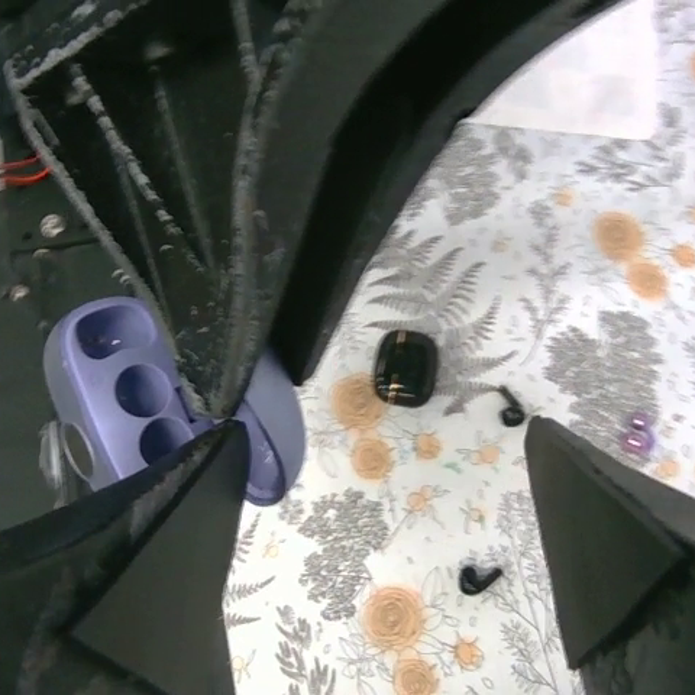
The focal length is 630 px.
<question>Would you say the lavender charging case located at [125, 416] is less than 3 cm from the gripper's fingertips? (yes/no)</question>
<answer>no</answer>
